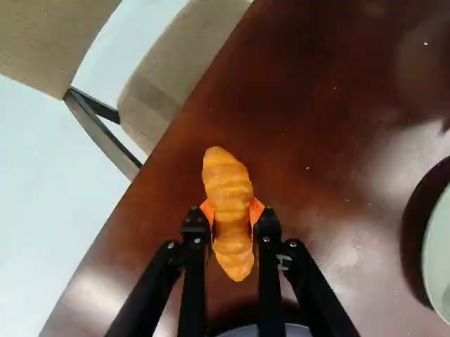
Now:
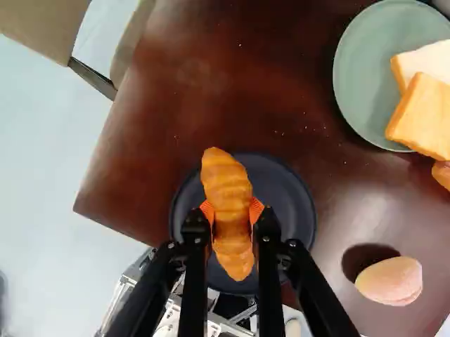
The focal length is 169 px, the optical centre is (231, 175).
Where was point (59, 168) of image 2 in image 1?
[44, 176]
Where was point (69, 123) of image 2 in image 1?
[64, 129]
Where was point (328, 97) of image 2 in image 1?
[410, 256]
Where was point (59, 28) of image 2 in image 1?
[55, 57]
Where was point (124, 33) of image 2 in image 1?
[142, 61]
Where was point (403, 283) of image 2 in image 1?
out of view
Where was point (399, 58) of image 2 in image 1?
out of view
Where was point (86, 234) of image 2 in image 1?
[63, 252]
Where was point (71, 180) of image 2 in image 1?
[56, 191]
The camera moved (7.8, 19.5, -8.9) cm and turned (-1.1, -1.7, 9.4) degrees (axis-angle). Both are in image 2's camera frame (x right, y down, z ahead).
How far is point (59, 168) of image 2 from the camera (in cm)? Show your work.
Match in image 1: (44, 176)
Lens distortion: too large to triangulate
Depth by eye: about 101.1 cm
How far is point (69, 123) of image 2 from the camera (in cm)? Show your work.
Match in image 1: (64, 129)
Lens distortion: small
Without the rotation = (64, 129) rotated by (1.1, 1.7, -9.4) degrees = (68, 154)
Disparity in y = 154 - 123 = 31 px
Pixels from centre = 154 - 175 = -21 px
Depth = (focal length * move down - pixels from centre * move ahead) / disparity = (169 * 19.5 - (-21) * (-8.9)) / 31 = (3295.5 - 186.9) / 31 = 3108.6 / 31 = 100.3 cm
